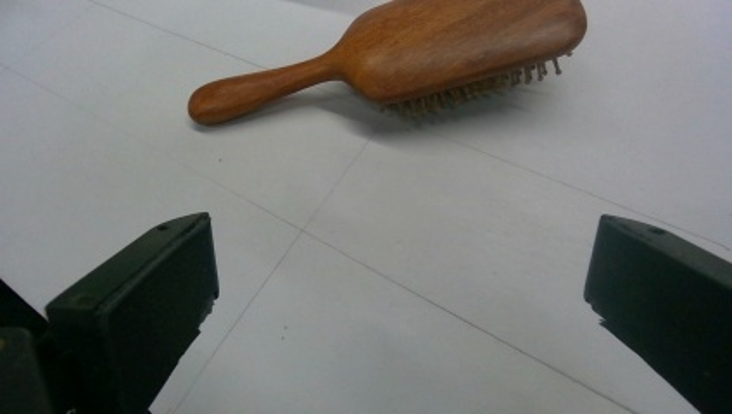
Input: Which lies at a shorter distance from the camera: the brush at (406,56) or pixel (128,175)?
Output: the brush at (406,56)
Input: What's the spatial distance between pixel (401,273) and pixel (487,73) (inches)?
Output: It comes to 4.5 in.
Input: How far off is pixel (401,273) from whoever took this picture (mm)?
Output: Roughly 191 mm from the viewpoint.
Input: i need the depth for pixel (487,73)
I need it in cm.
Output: Around 19.8 cm.
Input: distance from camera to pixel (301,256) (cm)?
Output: It's roughly 20.1 cm from the lens.
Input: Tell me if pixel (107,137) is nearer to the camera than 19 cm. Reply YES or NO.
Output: NO
